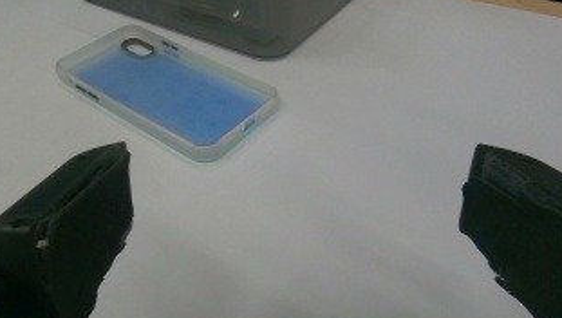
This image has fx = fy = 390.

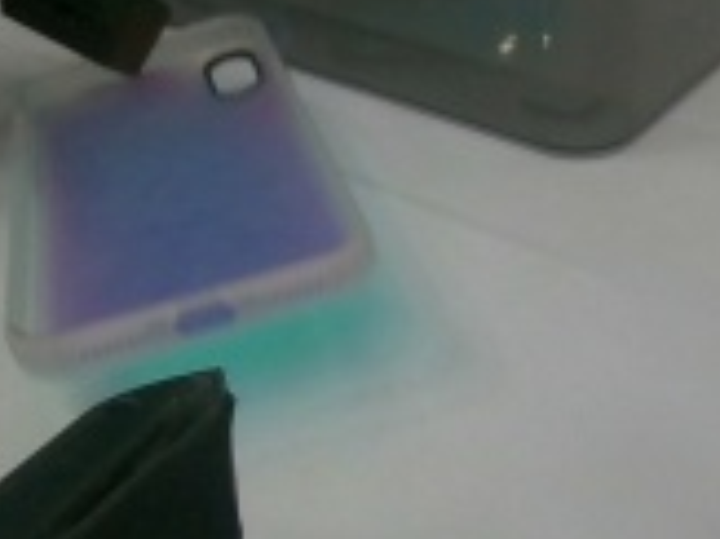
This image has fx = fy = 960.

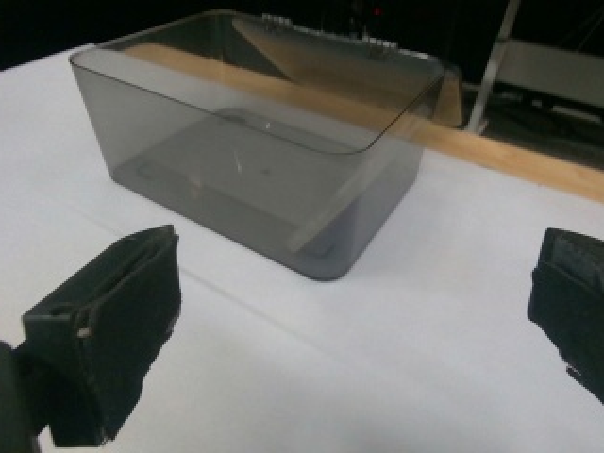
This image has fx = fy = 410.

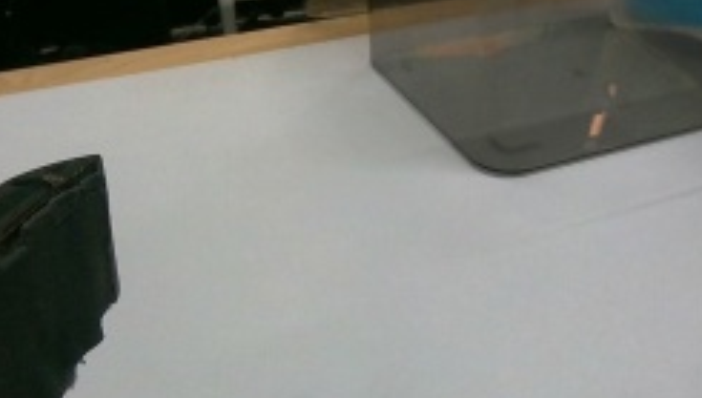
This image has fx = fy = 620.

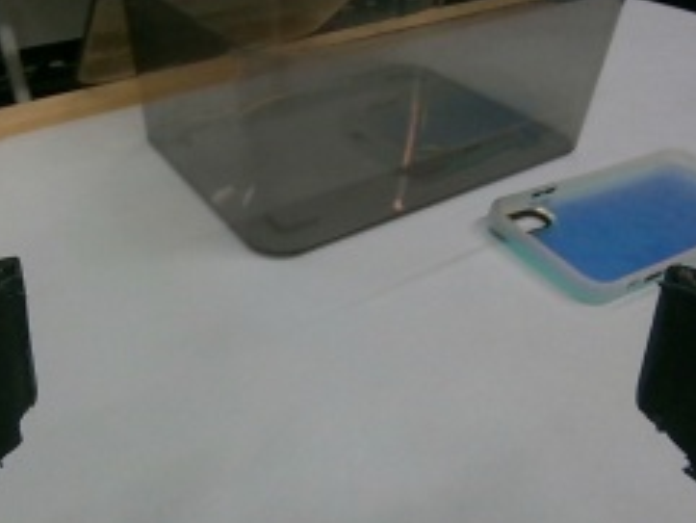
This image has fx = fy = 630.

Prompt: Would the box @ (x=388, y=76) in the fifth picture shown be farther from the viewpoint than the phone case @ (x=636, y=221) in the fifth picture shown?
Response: no

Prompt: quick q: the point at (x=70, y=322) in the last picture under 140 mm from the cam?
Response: no

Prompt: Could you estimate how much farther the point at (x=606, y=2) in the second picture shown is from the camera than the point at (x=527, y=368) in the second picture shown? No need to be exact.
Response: The extra depth of the point at (x=606, y=2) in the second picture shown over the point at (x=527, y=368) in the second picture shown is 40 mm.

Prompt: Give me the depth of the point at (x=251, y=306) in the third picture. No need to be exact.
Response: The z-distance from the camera to the point at (x=251, y=306) in the third picture is 253 mm.

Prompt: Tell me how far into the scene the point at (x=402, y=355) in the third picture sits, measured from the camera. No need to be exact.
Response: The point at (x=402, y=355) in the third picture has a depth from the camera of 230 mm.

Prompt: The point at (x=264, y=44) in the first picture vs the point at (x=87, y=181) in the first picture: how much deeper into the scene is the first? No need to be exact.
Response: The point at (x=264, y=44) in the first picture is farther from the camera than the point at (x=87, y=181) in the first picture by 207 mm.

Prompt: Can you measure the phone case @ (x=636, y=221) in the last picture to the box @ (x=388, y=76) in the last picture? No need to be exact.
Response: The Euclidean distance from the phone case @ (x=636, y=221) in the last picture to the box @ (x=388, y=76) in the last picture measures 156 mm.

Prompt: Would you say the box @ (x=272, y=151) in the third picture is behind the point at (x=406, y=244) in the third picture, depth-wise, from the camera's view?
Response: no

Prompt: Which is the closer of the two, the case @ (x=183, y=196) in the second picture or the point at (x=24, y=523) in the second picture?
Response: Comparing the case @ (x=183, y=196) in the second picture with the point at (x=24, y=523) in the second picture, the nearer to the camera is the point at (x=24, y=523) in the second picture.

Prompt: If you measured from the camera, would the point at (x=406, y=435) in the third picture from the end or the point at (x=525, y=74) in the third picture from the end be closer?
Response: Between the point at (x=406, y=435) in the third picture from the end and the point at (x=525, y=74) in the third picture from the end, the one that comes first in depth is the point at (x=406, y=435) in the third picture from the end.

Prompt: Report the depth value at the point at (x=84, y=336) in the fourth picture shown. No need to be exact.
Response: The point at (x=84, y=336) in the fourth picture shown sits 82 mm from the camera.

